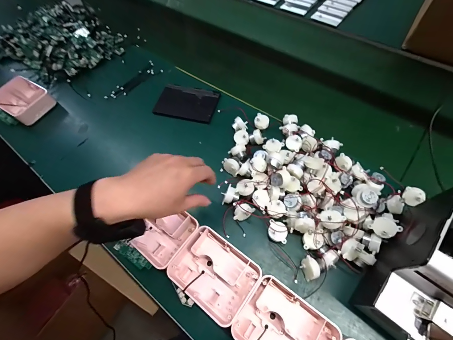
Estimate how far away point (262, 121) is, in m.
0.507
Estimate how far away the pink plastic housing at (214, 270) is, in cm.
38.1
